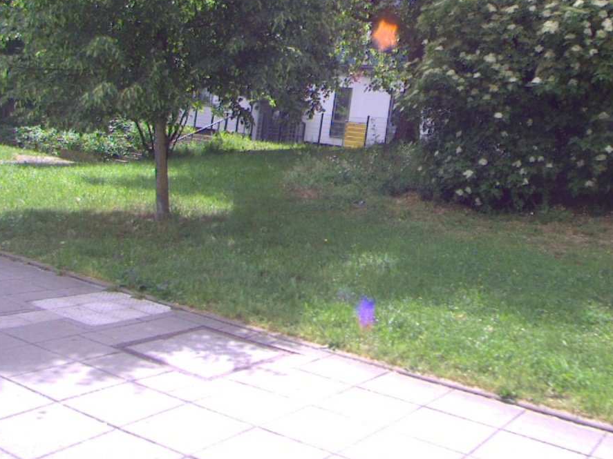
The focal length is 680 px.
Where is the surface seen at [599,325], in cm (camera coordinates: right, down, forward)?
(266, 84, 608)

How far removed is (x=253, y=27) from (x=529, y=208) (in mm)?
6292

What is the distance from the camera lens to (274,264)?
7726 mm

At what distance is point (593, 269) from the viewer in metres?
8.11

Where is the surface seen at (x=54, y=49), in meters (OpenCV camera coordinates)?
(-2.86, -1.99, 7.87)

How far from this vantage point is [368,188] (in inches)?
559

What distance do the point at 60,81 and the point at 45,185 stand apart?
17.2ft

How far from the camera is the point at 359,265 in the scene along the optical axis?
7.82m

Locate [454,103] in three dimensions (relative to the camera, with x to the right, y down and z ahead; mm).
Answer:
(2501, -2054, 11288)

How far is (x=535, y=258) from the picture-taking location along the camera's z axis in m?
8.58

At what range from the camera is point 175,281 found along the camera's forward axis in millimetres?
6681

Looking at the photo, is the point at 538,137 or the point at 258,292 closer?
the point at 258,292

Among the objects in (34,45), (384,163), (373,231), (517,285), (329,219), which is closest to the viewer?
(517,285)

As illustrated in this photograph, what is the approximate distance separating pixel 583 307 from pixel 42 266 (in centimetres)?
557

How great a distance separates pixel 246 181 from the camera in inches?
600

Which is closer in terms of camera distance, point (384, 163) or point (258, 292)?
point (258, 292)

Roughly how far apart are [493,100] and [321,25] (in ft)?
11.6

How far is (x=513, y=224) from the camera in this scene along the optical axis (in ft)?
35.8

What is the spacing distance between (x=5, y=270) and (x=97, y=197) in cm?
452

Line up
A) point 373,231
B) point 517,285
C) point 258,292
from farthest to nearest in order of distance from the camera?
point 373,231
point 517,285
point 258,292

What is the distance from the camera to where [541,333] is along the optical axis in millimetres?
5655

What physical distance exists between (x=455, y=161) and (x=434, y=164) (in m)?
1.24

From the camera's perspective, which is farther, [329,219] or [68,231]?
[329,219]
